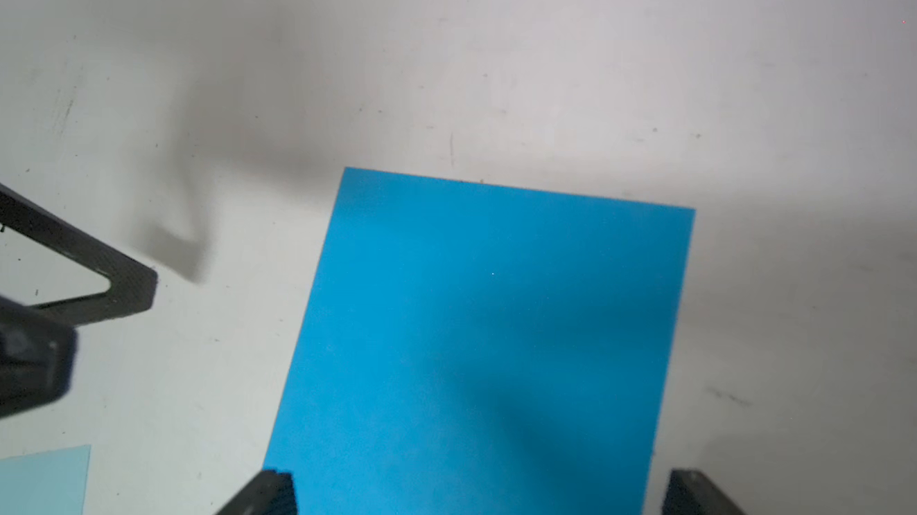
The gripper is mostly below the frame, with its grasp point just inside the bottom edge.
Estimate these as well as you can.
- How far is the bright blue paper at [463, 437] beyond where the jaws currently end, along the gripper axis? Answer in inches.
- 1.0 inches ahead.
